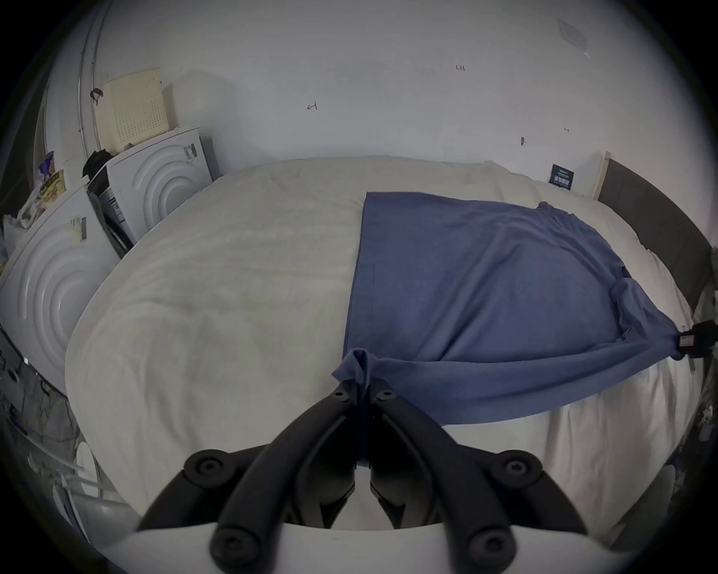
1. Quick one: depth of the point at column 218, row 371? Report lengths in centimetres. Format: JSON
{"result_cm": 17.8}
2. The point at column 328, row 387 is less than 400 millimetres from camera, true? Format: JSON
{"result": true}
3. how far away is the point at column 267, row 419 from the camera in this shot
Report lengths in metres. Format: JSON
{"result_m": 0.150}
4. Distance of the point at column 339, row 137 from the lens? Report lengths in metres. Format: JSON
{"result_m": 0.817}
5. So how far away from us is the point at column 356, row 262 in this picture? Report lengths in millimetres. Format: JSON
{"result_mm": 277}
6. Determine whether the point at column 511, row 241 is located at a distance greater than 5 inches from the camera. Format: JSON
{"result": true}
